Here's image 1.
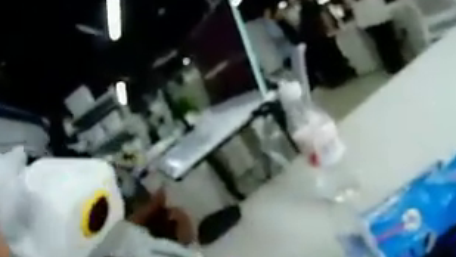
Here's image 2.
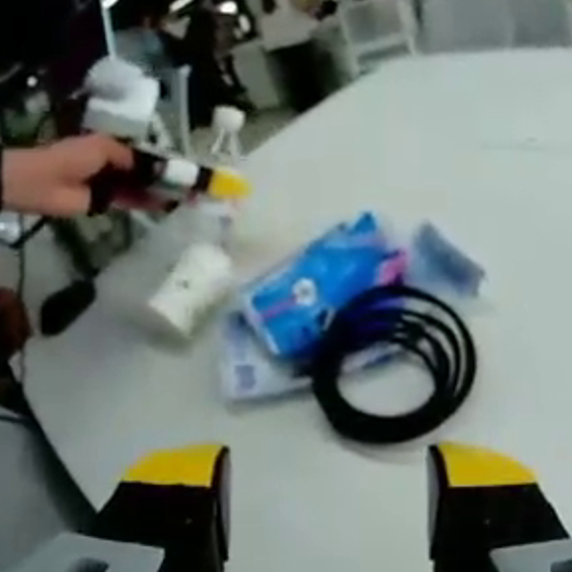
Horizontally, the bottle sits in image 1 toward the right.
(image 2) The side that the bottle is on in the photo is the left.
